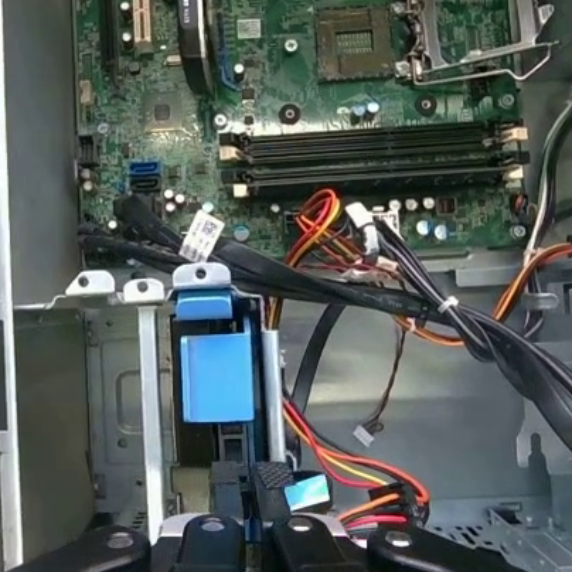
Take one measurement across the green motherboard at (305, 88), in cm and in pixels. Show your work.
Real span: about 23.9 cm
Endpoints: (79, 92), (514, 85)
Span in the image = sqrt((514 - 79)^2 + (92 - 85)^2) = 435 px
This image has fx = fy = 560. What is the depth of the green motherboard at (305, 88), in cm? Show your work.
Depth = focal length * real span / span in the image = 560 * 23.9 / 435 = 30.8 cm
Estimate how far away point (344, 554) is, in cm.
10.6
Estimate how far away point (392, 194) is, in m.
0.299
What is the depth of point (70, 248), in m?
0.282
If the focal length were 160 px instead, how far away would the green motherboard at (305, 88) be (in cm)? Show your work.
Depth = focal length * real span / span in the image = 160 * 23.9 / 435 = 8.8 cm
